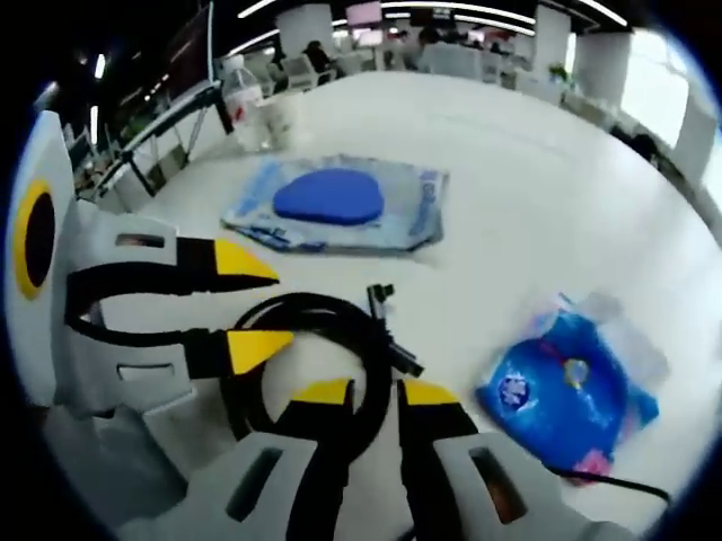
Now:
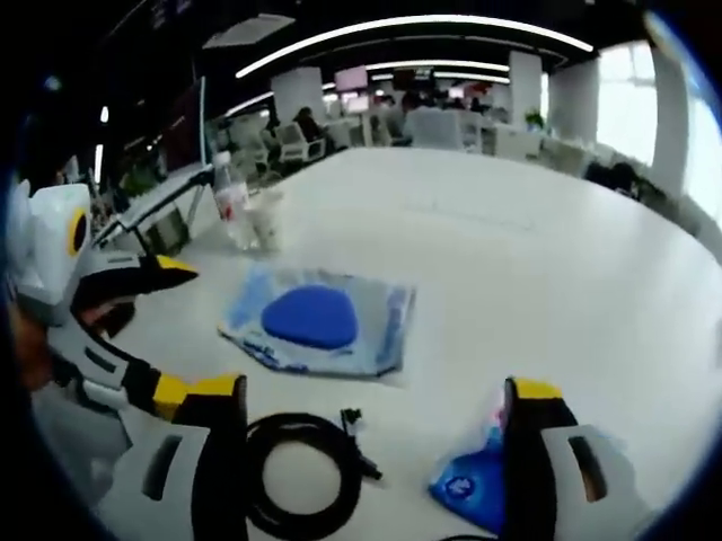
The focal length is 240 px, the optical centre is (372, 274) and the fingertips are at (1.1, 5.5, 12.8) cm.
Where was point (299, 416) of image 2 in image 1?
[314, 297]
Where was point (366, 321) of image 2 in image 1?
[394, 197]
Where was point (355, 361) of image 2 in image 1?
[384, 234]
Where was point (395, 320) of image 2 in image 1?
[429, 194]
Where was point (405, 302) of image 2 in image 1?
[438, 181]
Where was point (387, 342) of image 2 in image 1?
[421, 215]
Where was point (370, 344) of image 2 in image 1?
[400, 217]
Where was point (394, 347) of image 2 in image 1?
[429, 220]
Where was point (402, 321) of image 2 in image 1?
[437, 196]
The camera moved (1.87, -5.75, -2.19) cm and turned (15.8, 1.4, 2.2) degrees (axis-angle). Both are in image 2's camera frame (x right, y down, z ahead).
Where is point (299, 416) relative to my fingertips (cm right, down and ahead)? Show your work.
In image 1: (314, 297)
Lens distortion: too large to triangulate
Depth by eye ~ 16.3 cm
Right of the camera ~ -5.9 cm
Down from the camera ~ 11.5 cm
Offset = (right, down, depth) - fingertips = (-5.9, 11.5, 16.3) - (1.1, 5.5, 12.8) = (-7.0, 6.0, 3.5) cm
Is that point where the fingertips would close? no
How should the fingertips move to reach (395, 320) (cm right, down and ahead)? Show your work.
In image 1: (429, 194)
Lens distortion: too large to triangulate
Depth by eye ~ 21.9 cm
Right of the camera = (x - centre x) * depth / focal length = (395 - 372) * 21.9 / 240 = 2.1 cm
Down from the camera = (y - centre y) * depth / focal length = (320 - 274) * 21.9 / 240 = 4.2 cm
Offset = (right, down, depth) - fingertips = (2.1, 4.2, 21.9) - (1.1, 5.5, 12.8) = (1.0, -1.3, 9.1) cm
Is that point where the fingertips would close? no
